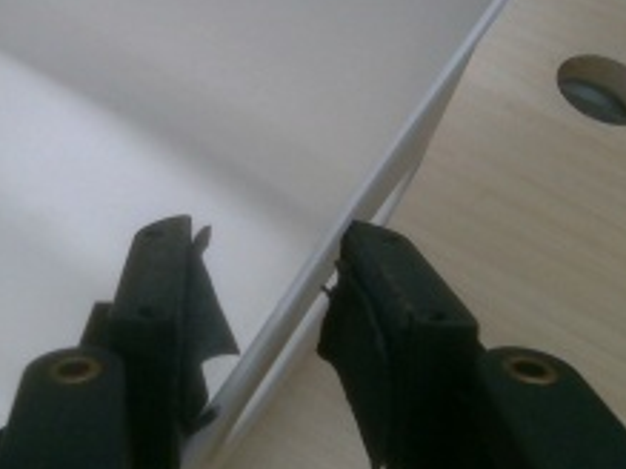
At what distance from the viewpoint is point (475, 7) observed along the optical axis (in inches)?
7.47

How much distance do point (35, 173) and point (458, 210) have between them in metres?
0.190

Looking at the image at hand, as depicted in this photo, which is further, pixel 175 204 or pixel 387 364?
pixel 175 204

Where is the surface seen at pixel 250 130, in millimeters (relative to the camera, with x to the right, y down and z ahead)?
(-27, -44, 259)

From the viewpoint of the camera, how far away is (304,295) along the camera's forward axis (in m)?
0.098

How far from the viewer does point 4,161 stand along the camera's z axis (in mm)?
257

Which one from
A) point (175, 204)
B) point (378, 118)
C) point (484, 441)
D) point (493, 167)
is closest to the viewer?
point (484, 441)

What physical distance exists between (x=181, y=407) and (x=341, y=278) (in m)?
0.031

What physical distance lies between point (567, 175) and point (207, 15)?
186mm

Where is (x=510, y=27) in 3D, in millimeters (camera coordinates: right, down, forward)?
(108, -116, 366)

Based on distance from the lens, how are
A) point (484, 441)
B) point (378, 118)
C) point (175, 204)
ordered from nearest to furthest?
point (484, 441) → point (378, 118) → point (175, 204)

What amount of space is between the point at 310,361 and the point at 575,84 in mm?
231

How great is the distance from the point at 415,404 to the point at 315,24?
17.8 cm

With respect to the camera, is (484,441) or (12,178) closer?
(484,441)

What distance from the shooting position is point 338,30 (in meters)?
0.223

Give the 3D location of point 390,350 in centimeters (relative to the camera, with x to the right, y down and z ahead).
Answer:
(0.9, 1.4, 7.9)

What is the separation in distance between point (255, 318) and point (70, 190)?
0.098 metres

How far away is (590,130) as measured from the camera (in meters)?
0.334

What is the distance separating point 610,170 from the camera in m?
0.322

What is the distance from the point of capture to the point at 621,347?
274 mm

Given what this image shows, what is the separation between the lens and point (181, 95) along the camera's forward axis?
26.2 centimetres

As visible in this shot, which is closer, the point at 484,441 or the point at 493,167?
the point at 484,441

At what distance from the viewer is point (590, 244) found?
29.8 centimetres
